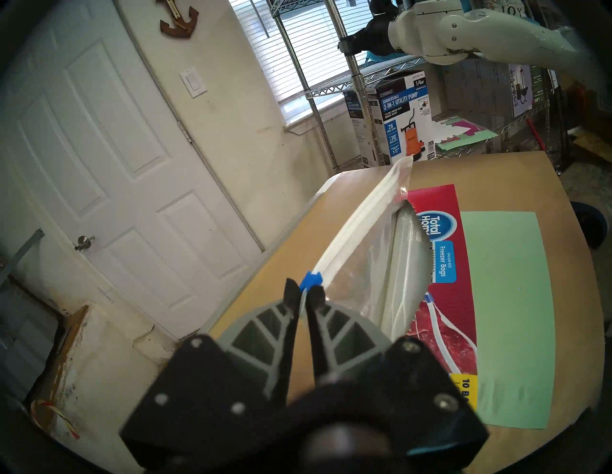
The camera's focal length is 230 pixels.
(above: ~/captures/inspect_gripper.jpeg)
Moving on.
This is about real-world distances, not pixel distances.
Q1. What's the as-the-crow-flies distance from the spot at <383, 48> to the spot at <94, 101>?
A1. 44.7 in.

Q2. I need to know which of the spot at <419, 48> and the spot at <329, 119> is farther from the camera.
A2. The spot at <329, 119>.

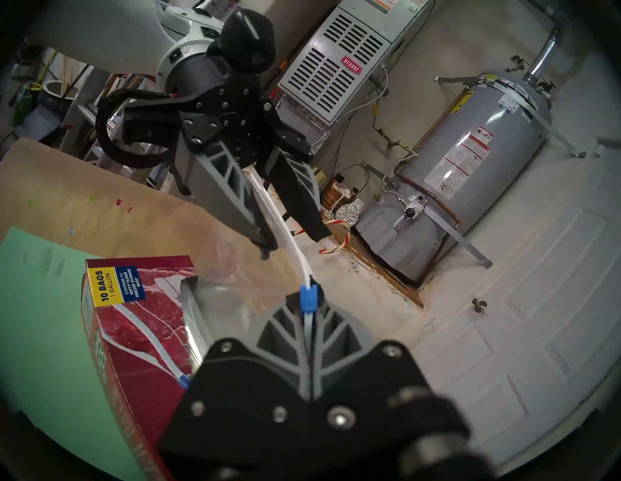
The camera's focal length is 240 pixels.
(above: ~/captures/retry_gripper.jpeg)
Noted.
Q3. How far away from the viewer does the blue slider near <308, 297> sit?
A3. 4.1 in.

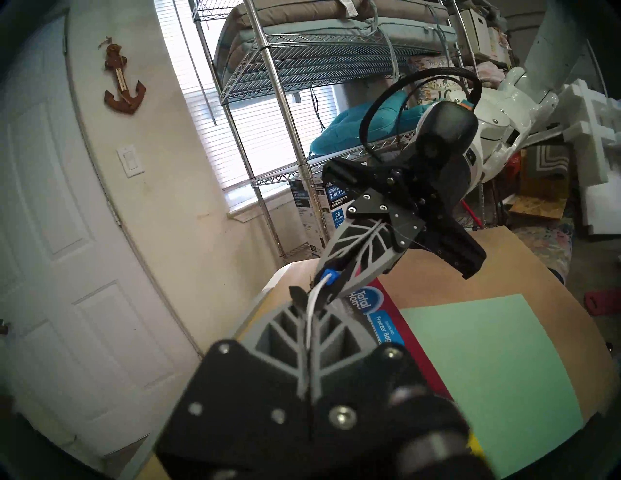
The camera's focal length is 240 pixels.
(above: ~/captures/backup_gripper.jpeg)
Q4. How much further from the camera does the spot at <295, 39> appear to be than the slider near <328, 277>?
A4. 18.3 in.

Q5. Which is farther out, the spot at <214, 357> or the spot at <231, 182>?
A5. The spot at <231, 182>.

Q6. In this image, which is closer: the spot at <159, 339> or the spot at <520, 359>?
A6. The spot at <520, 359>.

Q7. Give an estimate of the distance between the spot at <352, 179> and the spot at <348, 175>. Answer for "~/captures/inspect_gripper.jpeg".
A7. 1.4 in.

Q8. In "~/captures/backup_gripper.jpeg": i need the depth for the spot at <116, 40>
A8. 26.5 in.

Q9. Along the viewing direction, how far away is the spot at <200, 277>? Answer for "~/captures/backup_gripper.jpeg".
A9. 39.5 in.

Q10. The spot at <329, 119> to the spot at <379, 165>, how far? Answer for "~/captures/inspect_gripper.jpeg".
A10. 19.7 in.

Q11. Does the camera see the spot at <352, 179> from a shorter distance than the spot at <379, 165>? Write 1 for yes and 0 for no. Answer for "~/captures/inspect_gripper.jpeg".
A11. 1

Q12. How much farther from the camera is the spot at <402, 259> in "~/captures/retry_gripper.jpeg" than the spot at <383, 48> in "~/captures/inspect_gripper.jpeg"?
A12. 40.8 in.

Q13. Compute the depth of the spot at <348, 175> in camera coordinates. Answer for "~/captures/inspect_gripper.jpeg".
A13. 23.8 in.

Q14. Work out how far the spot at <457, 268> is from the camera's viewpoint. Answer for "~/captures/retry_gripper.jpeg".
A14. 56.3 in.

